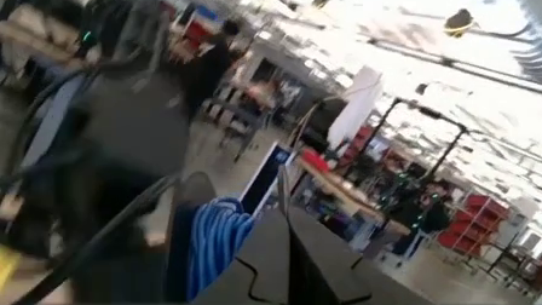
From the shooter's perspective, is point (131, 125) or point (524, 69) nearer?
point (131, 125)

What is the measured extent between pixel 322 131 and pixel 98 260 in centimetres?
370.8

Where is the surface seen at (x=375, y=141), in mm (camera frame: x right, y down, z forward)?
(1071, -118, 4118)

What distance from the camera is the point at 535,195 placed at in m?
4.84

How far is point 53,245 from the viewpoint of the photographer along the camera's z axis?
60.1 centimetres

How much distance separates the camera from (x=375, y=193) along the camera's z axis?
3.72 m

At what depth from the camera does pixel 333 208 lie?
11.204 ft

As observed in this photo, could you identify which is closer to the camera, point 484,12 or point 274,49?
point 484,12

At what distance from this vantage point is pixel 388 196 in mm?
3610

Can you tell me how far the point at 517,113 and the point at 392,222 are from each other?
2.63m

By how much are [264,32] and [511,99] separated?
3134 mm

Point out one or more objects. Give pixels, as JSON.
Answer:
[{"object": "wound blue coil", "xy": [212, 243]}]

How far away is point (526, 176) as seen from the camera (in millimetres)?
4866

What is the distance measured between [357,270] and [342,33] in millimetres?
5346

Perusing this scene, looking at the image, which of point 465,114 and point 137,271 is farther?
point 465,114

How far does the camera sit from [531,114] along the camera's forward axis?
478.6 centimetres

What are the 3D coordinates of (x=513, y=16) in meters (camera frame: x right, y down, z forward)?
(1.952, -1.098, 3.279)

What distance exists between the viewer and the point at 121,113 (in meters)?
0.23
